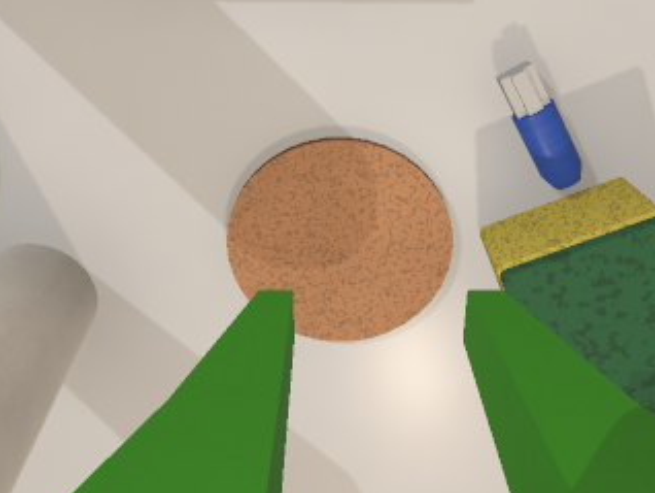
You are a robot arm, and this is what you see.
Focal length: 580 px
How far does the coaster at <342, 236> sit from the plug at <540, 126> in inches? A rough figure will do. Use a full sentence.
Going straight from the plug at <540, 126> to the coaster at <342, 236> covers 3 inches.
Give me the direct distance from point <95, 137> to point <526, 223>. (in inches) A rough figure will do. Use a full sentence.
The distance of point <95, 137> from point <526, 223> is about 6 inches.
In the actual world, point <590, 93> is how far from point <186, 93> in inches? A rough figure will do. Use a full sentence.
Point <186, 93> lies at a distance from point <590, 93> of about 6 inches.
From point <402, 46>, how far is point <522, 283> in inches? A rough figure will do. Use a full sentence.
The estimated distance from point <522, 283> to point <402, 46> is 3 inches.
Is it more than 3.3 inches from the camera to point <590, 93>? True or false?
true
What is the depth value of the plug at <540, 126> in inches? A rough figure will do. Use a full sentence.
By my estimate, the plug at <540, 126> is 7 inches from the camera.
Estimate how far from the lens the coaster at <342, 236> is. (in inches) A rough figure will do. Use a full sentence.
Seen from the camera, the coaster at <342, 236> lies at a depth of 9 inches.
